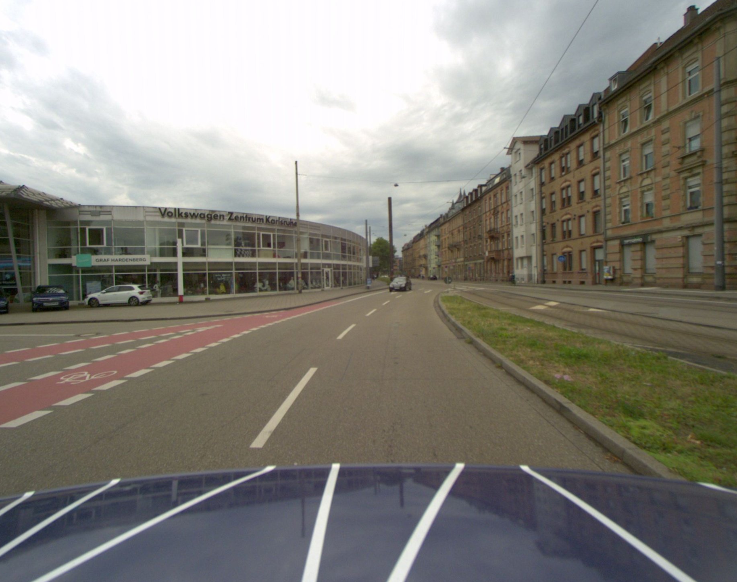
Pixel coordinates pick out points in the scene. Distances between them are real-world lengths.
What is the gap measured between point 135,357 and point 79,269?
23.7 m

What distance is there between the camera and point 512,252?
176 feet

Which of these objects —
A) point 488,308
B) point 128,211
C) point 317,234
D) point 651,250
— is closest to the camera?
point 488,308

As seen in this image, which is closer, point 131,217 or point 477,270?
point 131,217

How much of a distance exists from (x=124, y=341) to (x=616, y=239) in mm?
35159

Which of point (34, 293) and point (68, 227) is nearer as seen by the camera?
point (34, 293)

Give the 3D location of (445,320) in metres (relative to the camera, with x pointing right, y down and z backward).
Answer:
(2.63, 1.05, -13.44)

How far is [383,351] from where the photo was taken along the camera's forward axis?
325 inches

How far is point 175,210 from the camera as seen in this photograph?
26849 millimetres

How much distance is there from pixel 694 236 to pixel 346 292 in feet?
83.7

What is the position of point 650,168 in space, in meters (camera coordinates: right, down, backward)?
(20.40, -9.00, -28.77)

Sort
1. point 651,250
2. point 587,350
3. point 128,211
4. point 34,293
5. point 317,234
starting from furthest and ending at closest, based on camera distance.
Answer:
point 317,234, point 651,250, point 128,211, point 34,293, point 587,350

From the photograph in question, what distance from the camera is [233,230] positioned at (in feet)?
97.2

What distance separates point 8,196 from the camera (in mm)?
20094

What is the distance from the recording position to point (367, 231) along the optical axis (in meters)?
41.5

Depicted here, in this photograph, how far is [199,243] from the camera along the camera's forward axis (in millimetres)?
27921

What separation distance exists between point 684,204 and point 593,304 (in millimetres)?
13070

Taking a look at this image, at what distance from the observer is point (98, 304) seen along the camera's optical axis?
22720mm

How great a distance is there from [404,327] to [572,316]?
645 cm

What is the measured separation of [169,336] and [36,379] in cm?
497

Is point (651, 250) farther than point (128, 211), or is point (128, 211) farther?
point (651, 250)

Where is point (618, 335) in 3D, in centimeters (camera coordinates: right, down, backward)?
(619, 110, -990)

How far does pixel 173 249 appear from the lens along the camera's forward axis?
30089 mm
